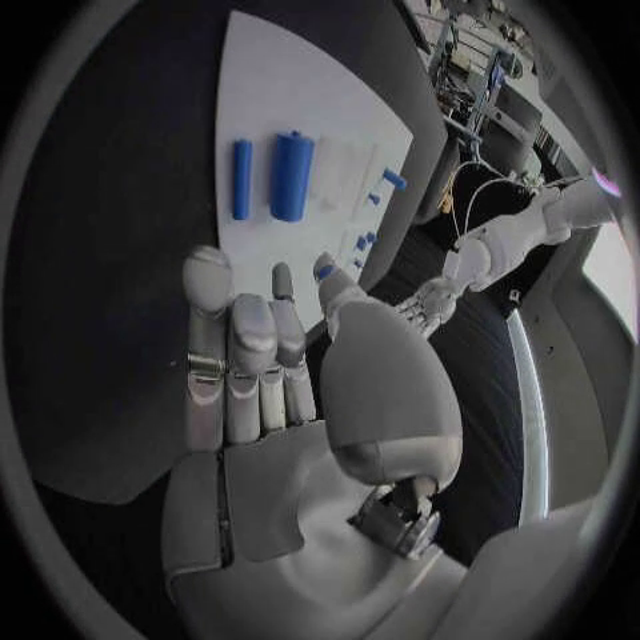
From where this photo was taken, how far away is the surface at (338, 127)? A rough figure will do. Write numbers in words. -> one hundred fifty-one millimetres
What's the distance to the cylinders at (291, 175) from the camera position? A rough figure will do. Write numbers in words. -> one hundred twenty-two millimetres
Checking: how far is the surface at (247, 152) from my camera right now? A rough figure will do. Write numbers in words. -> ninety-six millimetres
Report the depth value at the surface at (214, 156). A rough figure will do. Write numbers in words. -> ninety-seven millimetres
how far past the surface at (163, 256) is the surface at (227, 224), depth-wise
A rough figure will do. Write numbers in words. -> twenty-nine millimetres
The surface at (251, 187) closer than 200 millimetres to the lens? True or false? -> true
Could you tell me how far apart the cylinders at (291, 175) and the surface at (247, 152) really are? A rough figure will do. Write numbers in words. -> thirty-seven millimetres
180 millimetres: is the surface at (211, 223) farther than that from the camera? True or false? -> false
